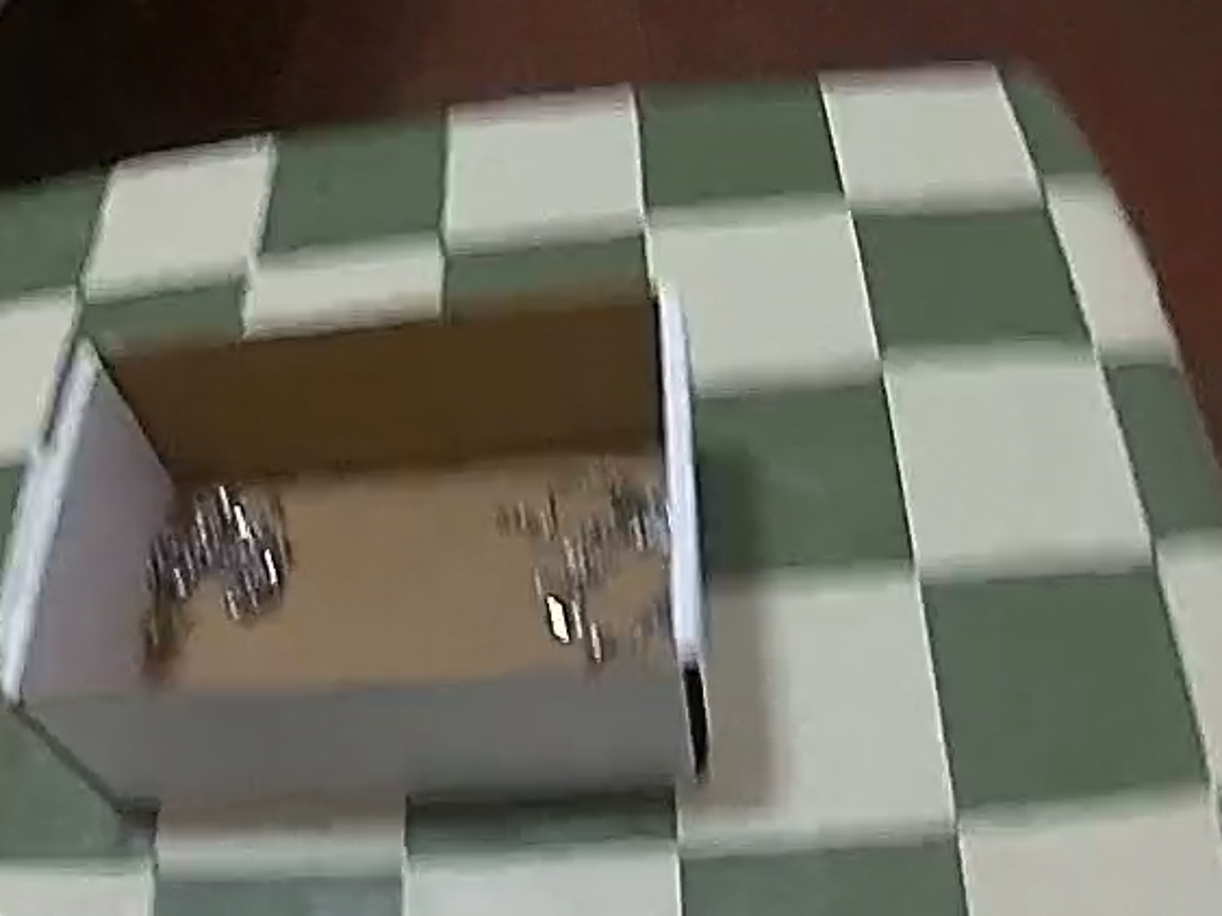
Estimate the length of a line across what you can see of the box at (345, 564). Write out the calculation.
Actual span ≈ 13.7 cm
Edges: (331, 332), (360, 797)
Span in pixels = √((360 − 331)² + (797 − 332)²) = 466 px
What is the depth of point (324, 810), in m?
0.375
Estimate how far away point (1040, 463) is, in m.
0.410
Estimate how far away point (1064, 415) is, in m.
0.419
